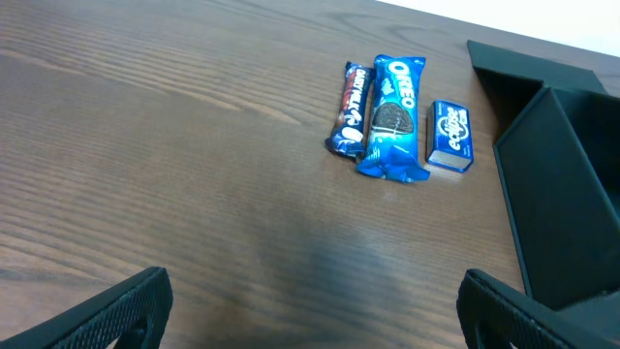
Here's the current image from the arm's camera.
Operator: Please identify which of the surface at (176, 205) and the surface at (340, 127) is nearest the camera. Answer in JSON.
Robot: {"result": "surface at (176, 205)"}
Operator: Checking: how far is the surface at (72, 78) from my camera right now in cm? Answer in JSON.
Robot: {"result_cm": 30.4}
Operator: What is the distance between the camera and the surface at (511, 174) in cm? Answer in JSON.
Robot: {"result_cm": 29.4}
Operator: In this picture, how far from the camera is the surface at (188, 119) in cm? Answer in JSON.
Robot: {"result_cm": 29.3}
